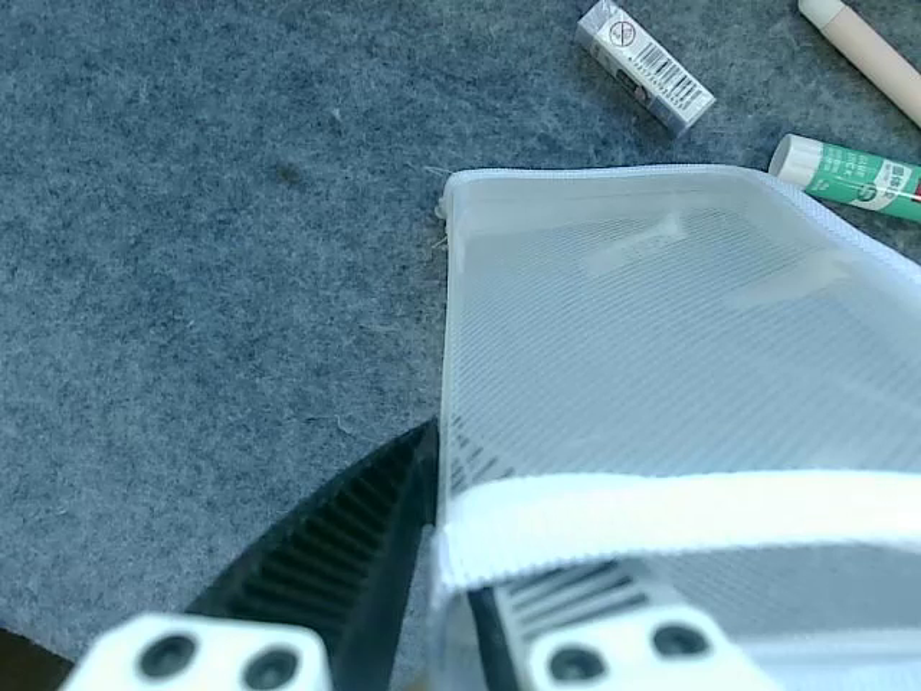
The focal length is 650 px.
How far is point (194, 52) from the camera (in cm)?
27.1
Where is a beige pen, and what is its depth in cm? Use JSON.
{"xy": [852, 39], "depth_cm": 23.8}
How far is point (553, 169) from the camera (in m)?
0.257
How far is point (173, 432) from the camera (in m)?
0.276
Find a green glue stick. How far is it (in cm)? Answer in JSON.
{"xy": [829, 172], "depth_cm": 23.5}
